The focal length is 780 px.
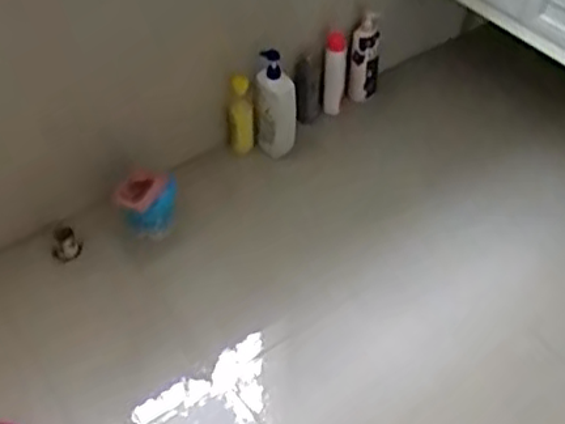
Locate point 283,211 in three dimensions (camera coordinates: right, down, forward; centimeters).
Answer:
(0.2, -0.2, 208.8)

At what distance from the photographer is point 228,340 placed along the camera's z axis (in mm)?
2343

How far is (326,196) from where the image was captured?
2.116 meters

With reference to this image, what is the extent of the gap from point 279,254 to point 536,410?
0.854 meters

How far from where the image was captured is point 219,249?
204.0 centimetres

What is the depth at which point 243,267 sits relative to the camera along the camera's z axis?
2124mm

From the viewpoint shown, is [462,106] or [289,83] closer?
[289,83]

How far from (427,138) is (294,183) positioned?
1.348 feet

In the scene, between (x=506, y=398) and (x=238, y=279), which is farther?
(x=238, y=279)

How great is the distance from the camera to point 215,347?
2316mm

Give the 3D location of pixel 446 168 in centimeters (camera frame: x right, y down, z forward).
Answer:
(45.9, -12.3, 217.4)

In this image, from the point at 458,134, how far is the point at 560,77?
1.018 feet

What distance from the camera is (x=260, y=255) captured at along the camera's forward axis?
6.965 feet

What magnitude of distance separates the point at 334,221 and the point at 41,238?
81.1 cm

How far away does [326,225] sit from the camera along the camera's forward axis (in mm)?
2163

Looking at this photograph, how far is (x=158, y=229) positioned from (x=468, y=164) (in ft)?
2.942

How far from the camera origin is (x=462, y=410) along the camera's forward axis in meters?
1.548

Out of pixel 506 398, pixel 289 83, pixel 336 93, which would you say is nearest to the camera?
pixel 506 398

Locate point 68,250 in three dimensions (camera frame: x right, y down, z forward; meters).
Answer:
(-0.475, 0.086, 1.734)

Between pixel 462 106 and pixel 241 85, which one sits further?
pixel 462 106

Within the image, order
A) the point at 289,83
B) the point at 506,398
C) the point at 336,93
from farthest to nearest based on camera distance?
the point at 336,93 > the point at 289,83 > the point at 506,398

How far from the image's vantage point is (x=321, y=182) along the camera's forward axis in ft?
6.870

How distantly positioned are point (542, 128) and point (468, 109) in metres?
0.206
